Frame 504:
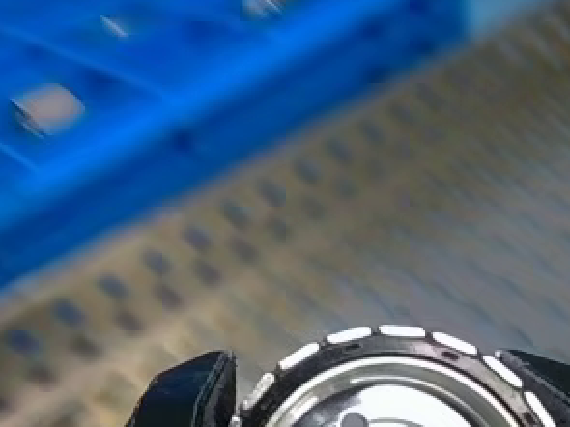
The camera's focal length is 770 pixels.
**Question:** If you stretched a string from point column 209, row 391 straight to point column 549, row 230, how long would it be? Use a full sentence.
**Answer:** The distance from point column 209, row 391 to point column 549, row 230 is 0.195 metres.

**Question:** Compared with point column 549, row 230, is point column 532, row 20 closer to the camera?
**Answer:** no

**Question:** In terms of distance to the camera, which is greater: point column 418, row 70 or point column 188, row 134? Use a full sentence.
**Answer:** When point column 418, row 70 and point column 188, row 134 are compared by camera distance, the farther is point column 418, row 70.

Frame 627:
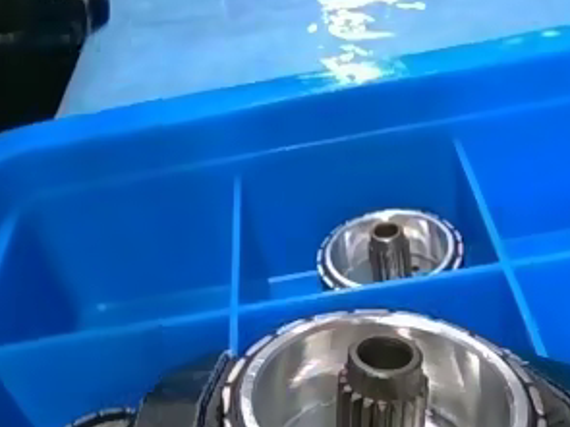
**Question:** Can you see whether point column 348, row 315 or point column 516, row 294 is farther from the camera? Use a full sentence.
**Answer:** Of the two, point column 348, row 315 and point column 516, row 294, the farther is point column 516, row 294.

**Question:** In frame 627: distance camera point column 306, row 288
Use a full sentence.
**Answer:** Point column 306, row 288 has a depth from the camera of 0.178 metres.

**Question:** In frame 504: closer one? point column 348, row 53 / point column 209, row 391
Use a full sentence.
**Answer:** Between point column 209, row 391 and point column 348, row 53, the nearer to the camera turns out to be point column 209, row 391.

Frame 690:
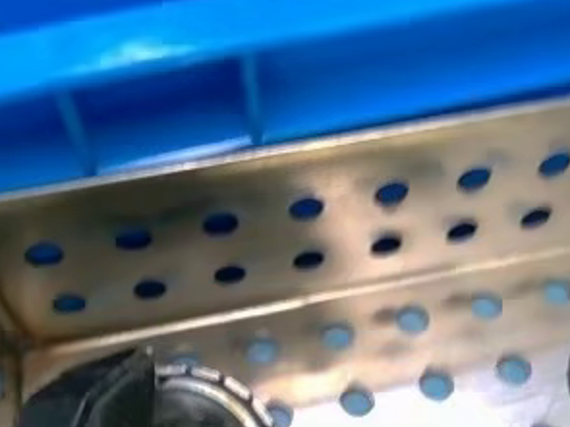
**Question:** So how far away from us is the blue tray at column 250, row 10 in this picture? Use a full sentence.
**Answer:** The blue tray at column 250, row 10 is at a depth of 0.105 metres.

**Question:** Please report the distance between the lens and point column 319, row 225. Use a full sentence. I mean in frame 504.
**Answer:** Point column 319, row 225 appears at a camera distance of 0.257 metres.

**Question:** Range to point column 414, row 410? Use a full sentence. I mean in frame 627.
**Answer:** From where the picture was taken, point column 414, row 410 is about 0.073 metres away.

